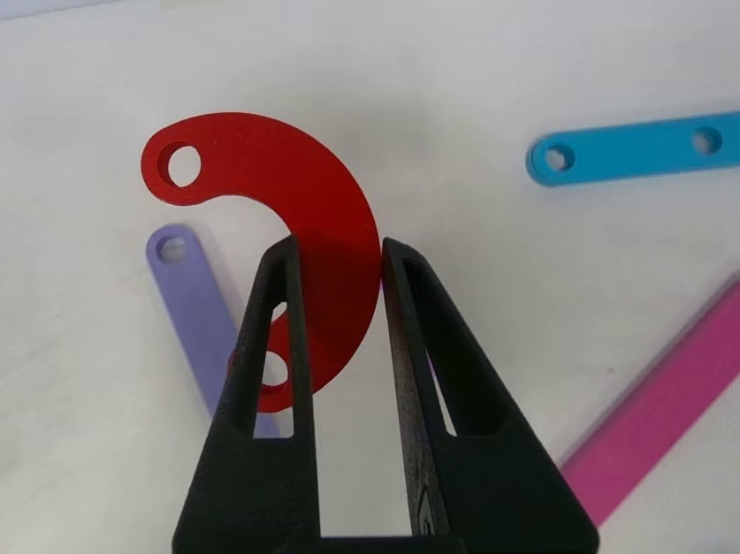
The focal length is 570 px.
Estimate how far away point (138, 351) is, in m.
0.198
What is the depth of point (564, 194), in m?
0.201
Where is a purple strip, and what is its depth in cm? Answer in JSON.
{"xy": [188, 295], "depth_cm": 19.3}
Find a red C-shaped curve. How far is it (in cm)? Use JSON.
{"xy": [290, 179], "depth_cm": 13.5}
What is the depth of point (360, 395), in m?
0.193
